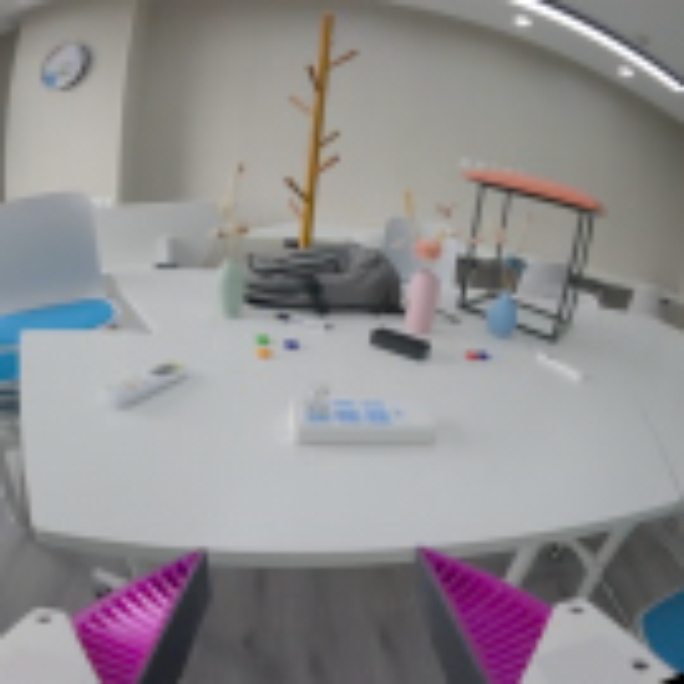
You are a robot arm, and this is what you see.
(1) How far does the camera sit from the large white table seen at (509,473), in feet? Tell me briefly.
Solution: The depth is 1.9 feet.
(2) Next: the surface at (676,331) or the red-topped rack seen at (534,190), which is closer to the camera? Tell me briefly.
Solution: The red-topped rack seen at (534,190) is closer to the camera.
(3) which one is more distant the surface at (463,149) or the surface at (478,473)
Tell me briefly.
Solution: The surface at (463,149) is farther.
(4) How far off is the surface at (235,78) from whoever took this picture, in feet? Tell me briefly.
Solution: Depth: 8.9 feet.
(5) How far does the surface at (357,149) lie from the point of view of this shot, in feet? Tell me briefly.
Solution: 10.2 feet, roughly.
